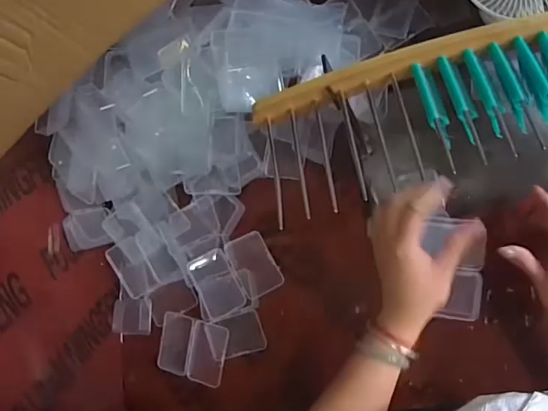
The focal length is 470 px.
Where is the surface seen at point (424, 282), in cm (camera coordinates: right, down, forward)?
(13.7, 6.9, 40.4)

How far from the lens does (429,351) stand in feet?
1.614

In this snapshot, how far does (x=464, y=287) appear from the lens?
0.458m

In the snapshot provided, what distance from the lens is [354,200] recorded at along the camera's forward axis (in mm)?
607

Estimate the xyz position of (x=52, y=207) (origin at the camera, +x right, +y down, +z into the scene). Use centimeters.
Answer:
(-32.1, -0.7, 61.5)

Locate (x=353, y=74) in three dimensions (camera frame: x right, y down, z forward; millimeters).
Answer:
(79, -140, 474)

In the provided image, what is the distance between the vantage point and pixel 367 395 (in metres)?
0.413

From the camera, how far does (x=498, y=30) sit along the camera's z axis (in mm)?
418

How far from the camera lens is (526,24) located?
408mm

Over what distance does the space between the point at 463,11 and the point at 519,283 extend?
0.412 metres

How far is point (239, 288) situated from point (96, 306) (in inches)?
9.86

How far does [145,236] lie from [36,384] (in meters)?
0.261

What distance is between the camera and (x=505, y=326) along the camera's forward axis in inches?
17.98

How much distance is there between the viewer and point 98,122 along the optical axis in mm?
537

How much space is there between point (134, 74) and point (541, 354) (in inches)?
22.41

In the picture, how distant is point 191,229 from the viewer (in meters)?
0.647
